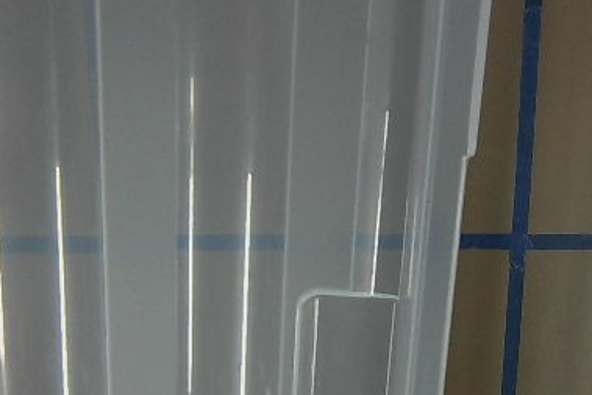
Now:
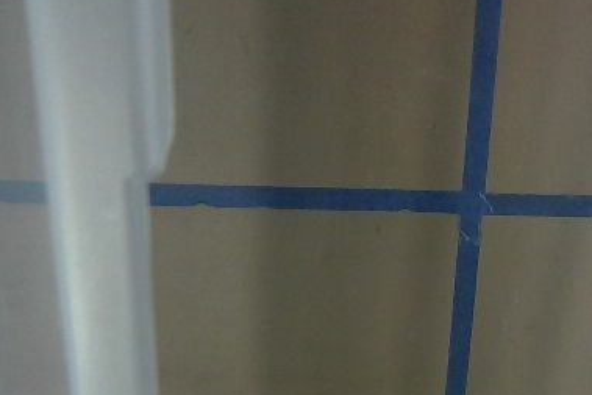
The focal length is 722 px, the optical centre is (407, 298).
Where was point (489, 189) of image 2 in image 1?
[530, 231]
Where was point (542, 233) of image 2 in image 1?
[567, 261]
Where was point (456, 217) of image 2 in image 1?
[508, 252]
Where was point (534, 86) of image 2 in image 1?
[558, 161]
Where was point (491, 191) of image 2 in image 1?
[531, 232]
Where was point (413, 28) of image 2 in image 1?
[479, 126]
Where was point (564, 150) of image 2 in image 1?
[579, 203]
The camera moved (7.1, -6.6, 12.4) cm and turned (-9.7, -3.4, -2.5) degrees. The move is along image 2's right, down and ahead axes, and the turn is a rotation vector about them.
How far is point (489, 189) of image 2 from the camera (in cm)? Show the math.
Same point in image 1: (530, 231)
Lens distortion: small
Without the rotation = (530, 231) rotated by (9.7, 3.4, 2.5) degrees = (585, 110)
Disparity in x = 585 - 489 = 96 px
Pixels from centre = 585 - 407 = 178 px
Depth = (focal length × move right - pixels from centre × move ahead) / disparity = (722 × 7.1 - 178 × 12.4) / 96 = (5126.2 - 2207.2) / 96 = 2919 / 96 = 30.4 cm
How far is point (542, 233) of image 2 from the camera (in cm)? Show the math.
Same point in image 1: (567, 261)
Lens distortion: small
Without the rotation = (567, 261) rotated by (9.7, 3.4, 2.5) degrees = (621, 143)
Disparity in y = 143 - 233 = -90 px
Pixels from centre = 143 - 298 = -155 px
Depth = (focal length × move down - pixels from centre × move ahead) / disparity = (722 × (-6.6) - (-155) × 12.4) / (-90) = (-4765.2 - (-1922)) / (-90) = -2843.2 / (-90) = 31.6 cm
